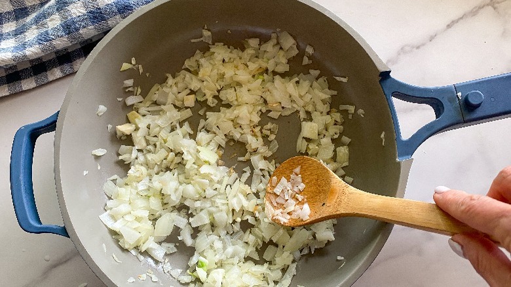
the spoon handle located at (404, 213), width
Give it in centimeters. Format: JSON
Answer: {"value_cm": 1.8}
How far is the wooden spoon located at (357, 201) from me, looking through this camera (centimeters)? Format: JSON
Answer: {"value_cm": 53.2}
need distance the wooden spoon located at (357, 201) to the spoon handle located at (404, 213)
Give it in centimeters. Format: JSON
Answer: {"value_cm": 3.8}
